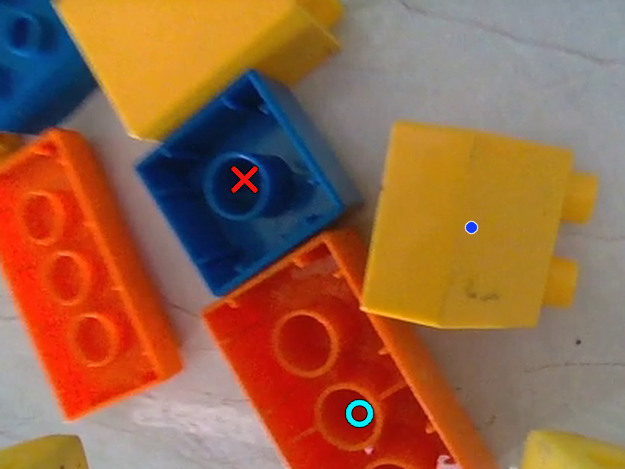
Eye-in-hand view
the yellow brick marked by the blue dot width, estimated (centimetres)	3
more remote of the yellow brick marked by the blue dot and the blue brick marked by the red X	blue brick
